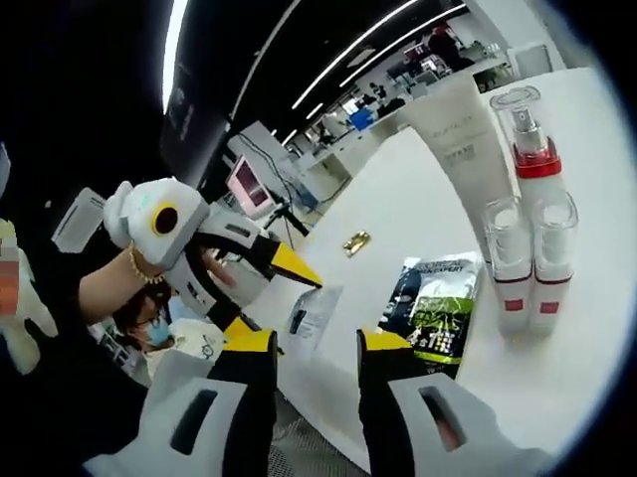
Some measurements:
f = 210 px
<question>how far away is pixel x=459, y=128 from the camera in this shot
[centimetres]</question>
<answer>~9.9 cm</answer>
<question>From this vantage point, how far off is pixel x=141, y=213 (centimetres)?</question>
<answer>~12.0 cm</answer>
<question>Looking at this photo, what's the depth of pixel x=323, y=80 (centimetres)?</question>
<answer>~410.7 cm</answer>
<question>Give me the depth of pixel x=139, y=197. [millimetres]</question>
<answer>~122 mm</answer>
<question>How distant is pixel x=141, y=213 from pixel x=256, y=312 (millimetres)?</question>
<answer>~477 mm</answer>
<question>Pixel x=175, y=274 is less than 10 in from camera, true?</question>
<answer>yes</answer>
